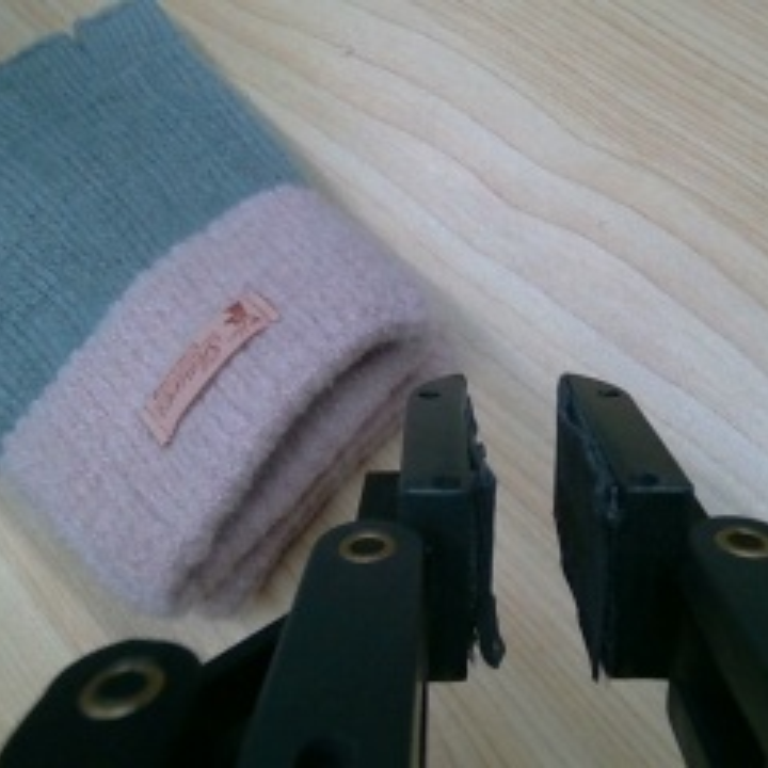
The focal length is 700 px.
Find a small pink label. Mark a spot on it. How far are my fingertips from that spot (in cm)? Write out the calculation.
Where the fingertips would meet: at (508, 424), depth ~ 11.2 cm
Small pink label: at (244, 318), depth ~ 13.5 cm
Forward = object depth - fingertip depth = 13.5 - 11.2 = 2.3 cm
Right of the fingertips ~ -4.9 cm
Down from the fingertips ~ -1.9 cm
Total distance = sqrt(forward**2 + right**2 + down**2) = sqrt(2.3**2 + (-4.9)**2 + (-1.9)**2) = 5.7 cm
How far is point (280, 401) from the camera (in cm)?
12.7
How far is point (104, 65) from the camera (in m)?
0.198
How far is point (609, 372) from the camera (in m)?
0.162
